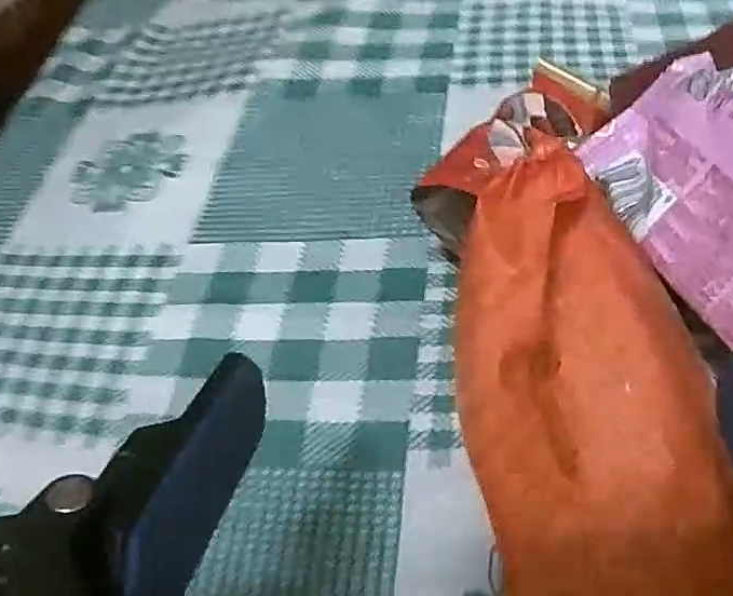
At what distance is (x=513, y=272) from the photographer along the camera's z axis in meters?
0.141

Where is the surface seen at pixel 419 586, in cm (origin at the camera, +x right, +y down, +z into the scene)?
(0.9, 6.5, 14.0)

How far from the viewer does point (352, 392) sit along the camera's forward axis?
17.4 centimetres

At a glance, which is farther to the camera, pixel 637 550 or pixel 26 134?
pixel 26 134

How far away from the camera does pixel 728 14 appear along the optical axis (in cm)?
26.2

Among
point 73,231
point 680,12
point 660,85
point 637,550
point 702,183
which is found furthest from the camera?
point 680,12

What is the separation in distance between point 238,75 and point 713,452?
232 mm

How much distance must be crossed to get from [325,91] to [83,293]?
123mm

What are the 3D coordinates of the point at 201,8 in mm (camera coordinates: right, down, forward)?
(-90, -144, 314)

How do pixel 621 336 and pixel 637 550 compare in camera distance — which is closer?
pixel 637 550

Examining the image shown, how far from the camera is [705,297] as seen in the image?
0.138 m

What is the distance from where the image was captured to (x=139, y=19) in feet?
1.036

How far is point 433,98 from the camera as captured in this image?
246mm

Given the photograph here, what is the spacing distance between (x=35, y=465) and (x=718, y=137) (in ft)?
0.660

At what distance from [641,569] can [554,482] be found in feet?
0.087

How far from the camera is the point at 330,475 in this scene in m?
0.160

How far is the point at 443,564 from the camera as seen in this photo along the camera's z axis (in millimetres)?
142

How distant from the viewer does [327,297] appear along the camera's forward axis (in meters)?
0.193

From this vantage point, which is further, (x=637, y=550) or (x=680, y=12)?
(x=680, y=12)

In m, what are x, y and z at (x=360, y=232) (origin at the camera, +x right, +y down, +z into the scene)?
(-0.002, -0.020, 0.207)

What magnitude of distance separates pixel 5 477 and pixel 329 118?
0.558 feet

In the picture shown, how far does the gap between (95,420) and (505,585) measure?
0.382 ft

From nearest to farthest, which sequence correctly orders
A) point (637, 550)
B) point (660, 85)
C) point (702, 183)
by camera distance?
point (637, 550) → point (702, 183) → point (660, 85)
